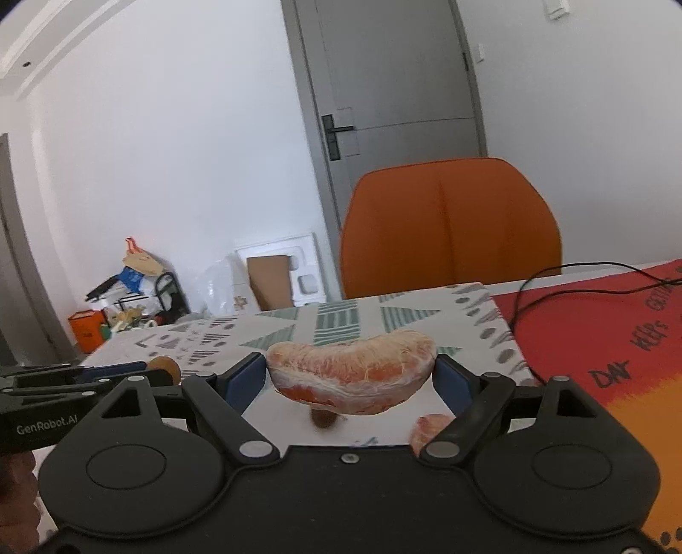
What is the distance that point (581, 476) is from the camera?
3.9 cm

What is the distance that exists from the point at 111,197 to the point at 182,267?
72.3cm

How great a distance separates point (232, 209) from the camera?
63.82 inches

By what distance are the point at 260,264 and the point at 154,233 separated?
2.479 feet

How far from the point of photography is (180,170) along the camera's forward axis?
153.6 centimetres

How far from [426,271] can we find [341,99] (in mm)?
1143

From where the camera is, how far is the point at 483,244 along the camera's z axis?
64.9 cm

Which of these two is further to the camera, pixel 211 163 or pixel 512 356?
pixel 211 163

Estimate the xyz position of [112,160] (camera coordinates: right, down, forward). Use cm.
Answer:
(-151.6, -77.2, 149.5)

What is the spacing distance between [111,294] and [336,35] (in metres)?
2.003

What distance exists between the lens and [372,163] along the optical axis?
1.494m

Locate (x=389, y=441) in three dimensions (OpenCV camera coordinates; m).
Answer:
(0.030, 0.124, 0.224)

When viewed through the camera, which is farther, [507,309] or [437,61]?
[437,61]

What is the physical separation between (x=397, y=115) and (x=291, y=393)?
155.7 centimetres

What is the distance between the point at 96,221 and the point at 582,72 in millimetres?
2625

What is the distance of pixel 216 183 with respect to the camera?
5.136 feet

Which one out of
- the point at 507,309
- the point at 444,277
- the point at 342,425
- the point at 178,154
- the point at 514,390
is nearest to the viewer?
the point at 514,390

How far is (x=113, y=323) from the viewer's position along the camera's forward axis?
1702 mm

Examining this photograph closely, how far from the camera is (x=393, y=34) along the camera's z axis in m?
1.216

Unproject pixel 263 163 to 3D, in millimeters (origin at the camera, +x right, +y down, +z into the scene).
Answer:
(-447, -608, 1519)

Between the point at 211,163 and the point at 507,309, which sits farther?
the point at 211,163

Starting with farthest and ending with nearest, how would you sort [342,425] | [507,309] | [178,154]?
[178,154] → [507,309] → [342,425]

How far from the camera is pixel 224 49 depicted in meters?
1.258
